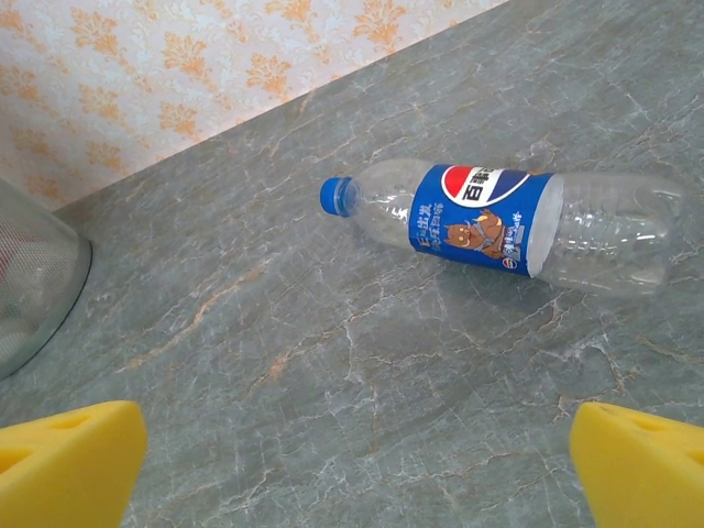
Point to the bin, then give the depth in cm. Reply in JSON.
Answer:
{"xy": [33, 275], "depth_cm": 46.1}

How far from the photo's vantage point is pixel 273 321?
34.5 cm

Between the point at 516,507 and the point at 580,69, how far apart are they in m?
0.319

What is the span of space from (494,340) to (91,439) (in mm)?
224

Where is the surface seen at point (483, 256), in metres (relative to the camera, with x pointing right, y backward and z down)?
(0.074, -0.250, -0.002)

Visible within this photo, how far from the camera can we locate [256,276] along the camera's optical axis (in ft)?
1.255

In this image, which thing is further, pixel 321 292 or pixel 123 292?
pixel 123 292

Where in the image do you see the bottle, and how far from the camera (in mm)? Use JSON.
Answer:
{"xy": [484, 220], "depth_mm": 243}

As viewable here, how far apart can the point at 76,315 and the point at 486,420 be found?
0.464 m

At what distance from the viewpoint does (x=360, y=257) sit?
1.114ft

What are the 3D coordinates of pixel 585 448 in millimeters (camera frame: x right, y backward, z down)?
(48, -89, 39)

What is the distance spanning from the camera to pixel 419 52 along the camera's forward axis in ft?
1.488

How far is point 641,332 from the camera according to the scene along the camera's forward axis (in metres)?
0.225

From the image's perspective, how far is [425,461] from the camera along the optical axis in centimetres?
23.9

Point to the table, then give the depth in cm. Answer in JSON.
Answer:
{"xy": [330, 374], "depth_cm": 29.6}

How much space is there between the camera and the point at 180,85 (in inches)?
20.38

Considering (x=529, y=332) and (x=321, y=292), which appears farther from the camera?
(x=321, y=292)

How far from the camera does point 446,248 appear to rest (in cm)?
26.5

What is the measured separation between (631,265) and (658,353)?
5.1 centimetres

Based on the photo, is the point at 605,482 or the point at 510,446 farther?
the point at 510,446
